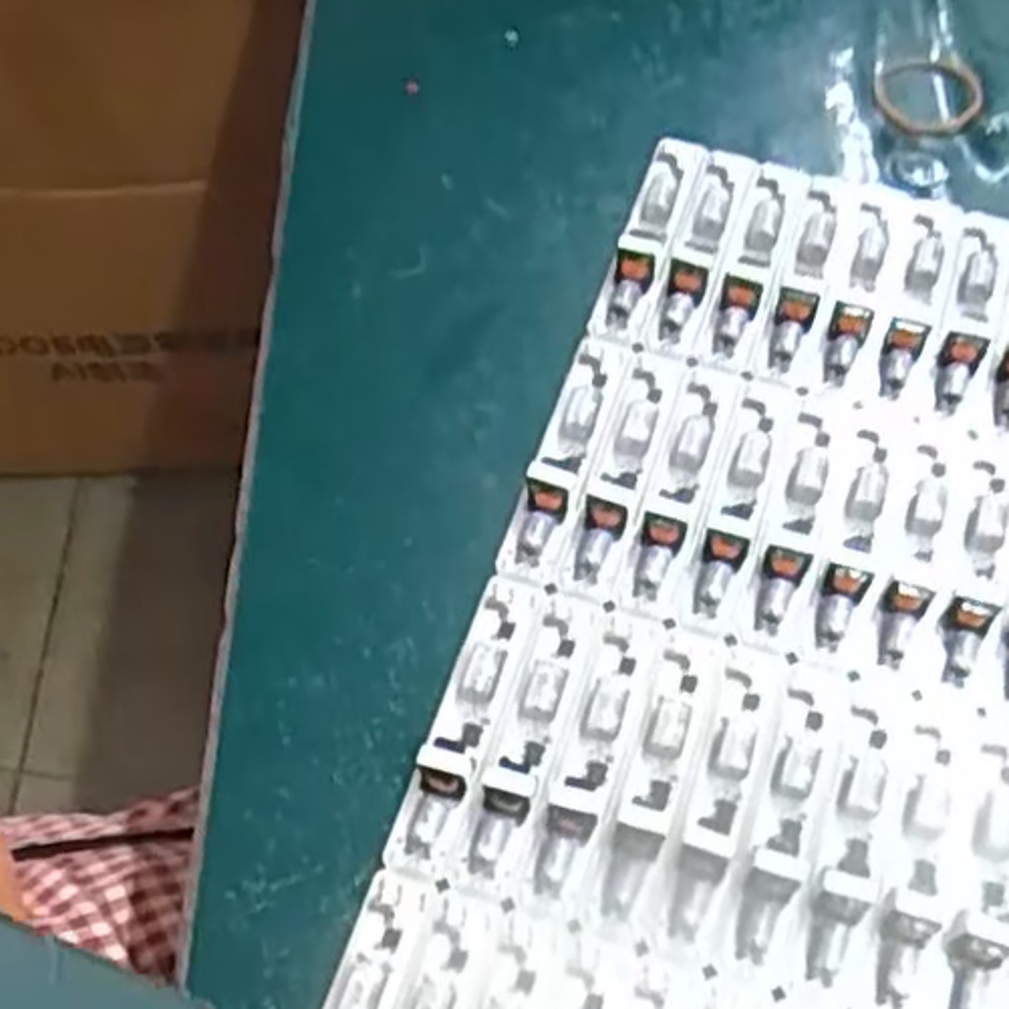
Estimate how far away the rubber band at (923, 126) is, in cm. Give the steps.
Edge pixels: (873, 97), (984, 97)
Actual span ≈ 3.3 cm
Span in the image = 984 - 873 = 111 px
Focal length ≈ 1260 px
Depth = focal length * actual span / span in the image = 1260 * 3.3 / 111 = 37.5 cm
